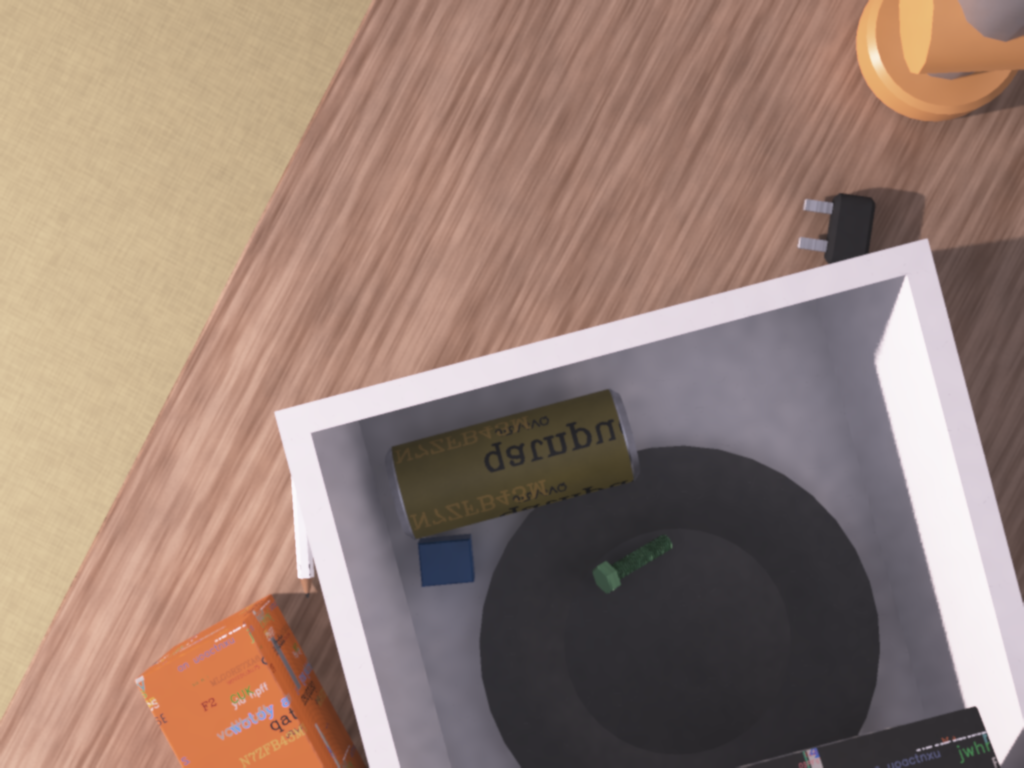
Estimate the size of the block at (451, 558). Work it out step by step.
Actual size: about 3.0 cm
Edge pixels: (419, 562), (472, 557)
Size in the image = sqrt((472 - 419)^2 + (562 - 557)^2) = 53 px
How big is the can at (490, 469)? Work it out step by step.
Actual size: about 13.3 cm
Edge pixels: (392, 496), (631, 432)
Size in the image = sqrt((631 - 392)^2 + (496 - 432)^2) = 247 px
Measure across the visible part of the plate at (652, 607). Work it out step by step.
Actual size: about 22.3 cm
Edge pixels: (483, 607), (875, 607)
Size in the image = 875 - 483 = 392 px
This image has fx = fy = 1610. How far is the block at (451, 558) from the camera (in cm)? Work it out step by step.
Depth = focal length * actual size / size in the image = 1610 * 3.0 / 53 = 91.1 cm
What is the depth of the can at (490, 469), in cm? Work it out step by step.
Depth = focal length * actual size / size in the image = 1610 * 13.3 / 247 = 86.7 cm
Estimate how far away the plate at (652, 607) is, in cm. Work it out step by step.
Depth = focal length * actual size / size in the image = 1610 * 22.3 / 392 = 91.6 cm
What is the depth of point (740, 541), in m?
0.928
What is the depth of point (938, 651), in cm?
85.3
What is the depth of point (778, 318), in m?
0.931
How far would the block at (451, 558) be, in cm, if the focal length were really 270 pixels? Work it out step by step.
Depth = focal length * actual size / size in the image = 270 * 3.0 / 53 = 15.3 cm
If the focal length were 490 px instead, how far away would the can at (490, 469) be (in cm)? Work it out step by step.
Depth = focal length * actual size / size in the image = 490 * 13.3 / 247 = 26.4 cm
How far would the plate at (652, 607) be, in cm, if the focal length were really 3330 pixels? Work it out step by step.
Depth = focal length * actual size / size in the image = 3330 * 22.3 / 392 = 189.4 cm
